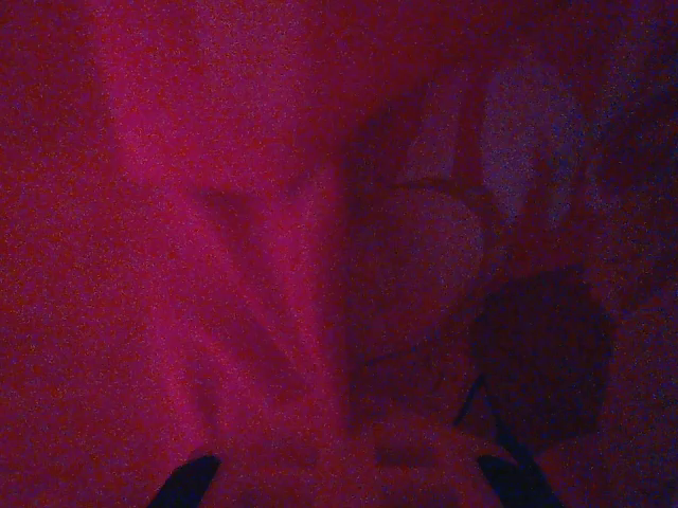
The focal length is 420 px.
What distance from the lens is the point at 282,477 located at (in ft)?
0.191

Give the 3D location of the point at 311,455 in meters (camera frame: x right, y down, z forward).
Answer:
(-0.005, 0.033, 0.069)

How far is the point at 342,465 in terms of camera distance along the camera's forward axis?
0.061 metres

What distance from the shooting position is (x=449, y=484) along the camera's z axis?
0.058 m

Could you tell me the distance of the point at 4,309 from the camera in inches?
4.85

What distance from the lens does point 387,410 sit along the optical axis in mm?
79

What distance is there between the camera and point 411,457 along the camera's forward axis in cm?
7.1

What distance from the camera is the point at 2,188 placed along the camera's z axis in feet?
0.402

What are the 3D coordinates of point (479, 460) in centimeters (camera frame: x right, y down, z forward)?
(2.1, 3.0, 6.1)

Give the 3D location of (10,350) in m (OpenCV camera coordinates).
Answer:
(-0.100, 0.028, 0.124)

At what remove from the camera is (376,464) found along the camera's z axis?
6.2 centimetres

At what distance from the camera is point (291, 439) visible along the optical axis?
71mm
